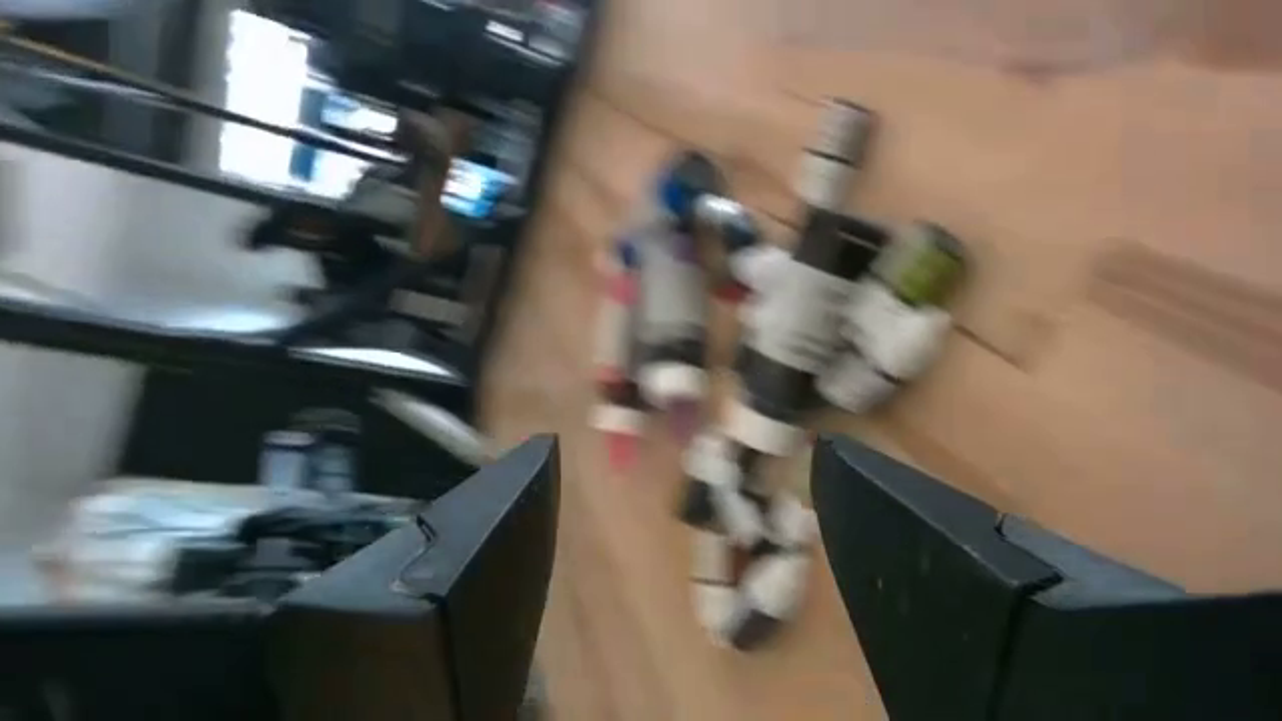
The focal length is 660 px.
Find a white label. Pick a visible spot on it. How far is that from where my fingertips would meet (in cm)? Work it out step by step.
Where the fingertips would meet: pixel (702, 472), depth ≈ 10.9 cm
White label: pixel (804, 303), depth ≈ 23.9 cm
Forward = object depth − fingertip depth = 23.9 − 10.9 = 13.0 cm
Right of the fingertips ≈ 5.0 cm
Down from the fingertips ≈ -3.9 cm
Total distance = √(forward² + right² + down²) = √(13.0² + 5.0² + (-3.9)²) = 14.5 cm
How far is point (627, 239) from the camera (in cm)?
38.3
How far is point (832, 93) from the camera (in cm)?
29.3
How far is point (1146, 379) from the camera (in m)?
0.162
